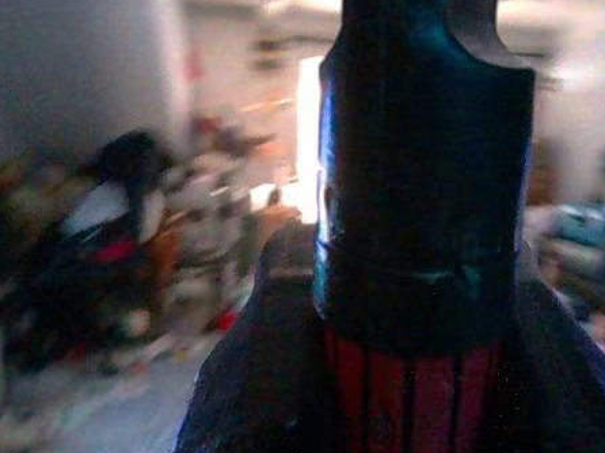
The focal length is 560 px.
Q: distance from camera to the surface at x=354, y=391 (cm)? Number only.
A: 6.1
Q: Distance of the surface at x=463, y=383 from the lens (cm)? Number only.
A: 5.9
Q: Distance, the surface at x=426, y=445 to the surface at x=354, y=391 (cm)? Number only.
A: 1.0
